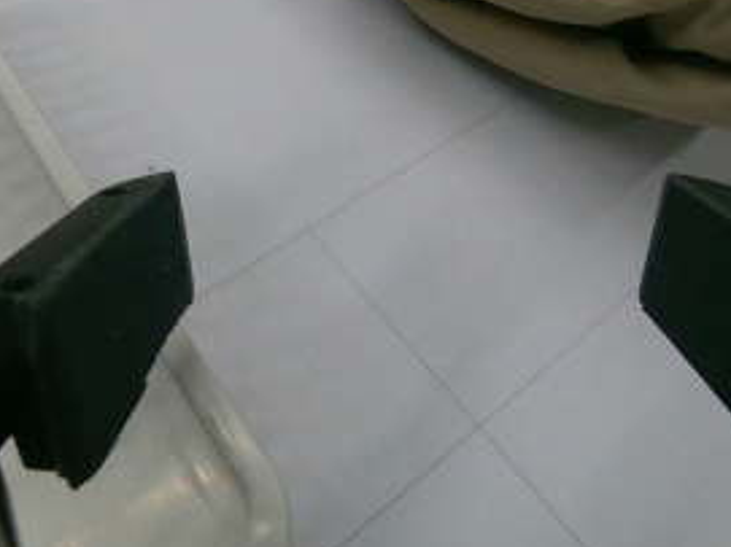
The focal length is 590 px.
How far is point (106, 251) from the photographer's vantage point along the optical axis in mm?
78

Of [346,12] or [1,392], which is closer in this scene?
[1,392]

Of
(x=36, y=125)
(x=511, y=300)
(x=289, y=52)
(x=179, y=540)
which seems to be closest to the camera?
(x=36, y=125)

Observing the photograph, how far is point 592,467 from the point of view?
17.6cm

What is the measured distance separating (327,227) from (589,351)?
0.330 ft

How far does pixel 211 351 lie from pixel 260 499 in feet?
0.335

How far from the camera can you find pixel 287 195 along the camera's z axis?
0.727 feet

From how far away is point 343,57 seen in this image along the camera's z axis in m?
0.259

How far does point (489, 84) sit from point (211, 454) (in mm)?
187

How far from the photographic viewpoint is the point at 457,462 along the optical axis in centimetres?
17.5

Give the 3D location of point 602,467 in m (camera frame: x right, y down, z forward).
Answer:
(0.071, 0.058, 0.176)

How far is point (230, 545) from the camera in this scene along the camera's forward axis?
0.531 feet

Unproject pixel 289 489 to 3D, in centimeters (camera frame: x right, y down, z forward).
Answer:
(-2.2, 6.2, 17.0)

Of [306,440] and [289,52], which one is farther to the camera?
[289,52]

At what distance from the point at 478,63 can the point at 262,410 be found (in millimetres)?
178

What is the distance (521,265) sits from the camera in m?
0.210

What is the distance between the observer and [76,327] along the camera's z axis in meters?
0.072

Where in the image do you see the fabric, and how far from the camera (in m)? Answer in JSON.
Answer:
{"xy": [667, 20], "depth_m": 0.174}
